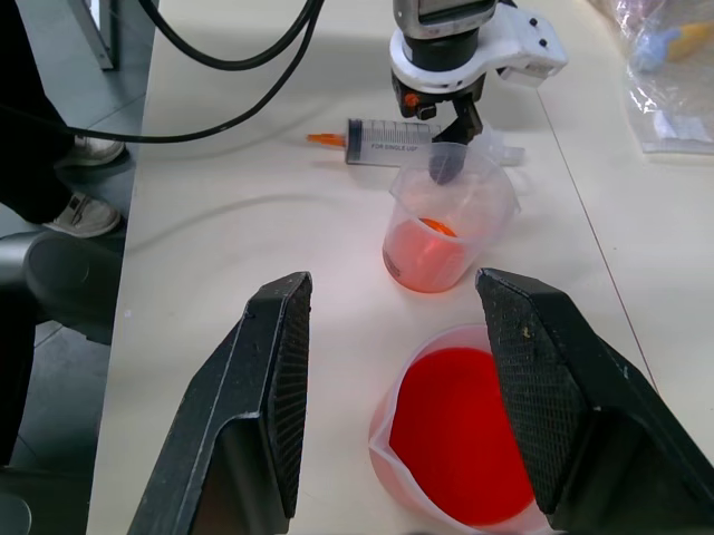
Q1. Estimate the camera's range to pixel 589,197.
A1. 39.5 cm

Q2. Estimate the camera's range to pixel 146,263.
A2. 32.3 cm

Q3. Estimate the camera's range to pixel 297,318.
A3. 8.0 cm

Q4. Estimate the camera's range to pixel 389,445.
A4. 20.8 cm

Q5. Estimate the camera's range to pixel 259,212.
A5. 34.9 cm

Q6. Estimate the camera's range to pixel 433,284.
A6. 32.4 cm

